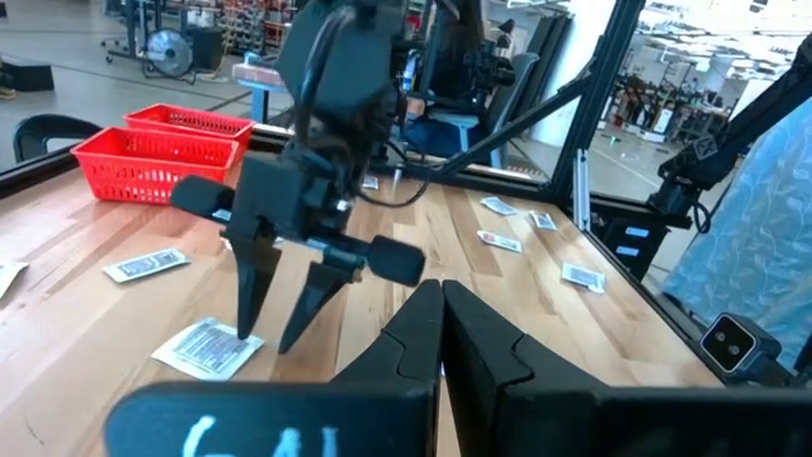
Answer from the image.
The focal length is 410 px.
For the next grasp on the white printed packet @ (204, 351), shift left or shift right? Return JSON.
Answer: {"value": "left"}
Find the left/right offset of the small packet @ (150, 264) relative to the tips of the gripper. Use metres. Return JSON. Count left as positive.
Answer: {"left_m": 0.251}
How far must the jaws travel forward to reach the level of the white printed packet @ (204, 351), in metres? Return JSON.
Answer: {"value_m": 0.157}
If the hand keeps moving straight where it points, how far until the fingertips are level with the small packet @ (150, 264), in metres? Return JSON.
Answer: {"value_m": 0.248}
